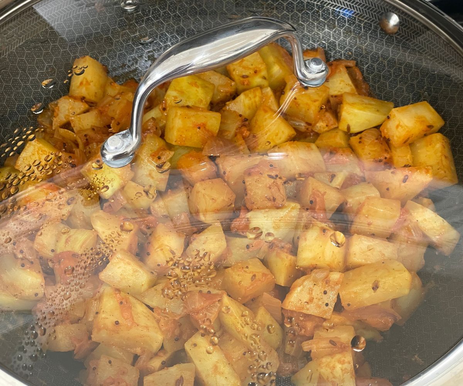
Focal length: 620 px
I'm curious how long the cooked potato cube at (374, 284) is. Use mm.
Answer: approx. 35 mm
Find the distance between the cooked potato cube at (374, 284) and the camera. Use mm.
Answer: approx. 296 mm
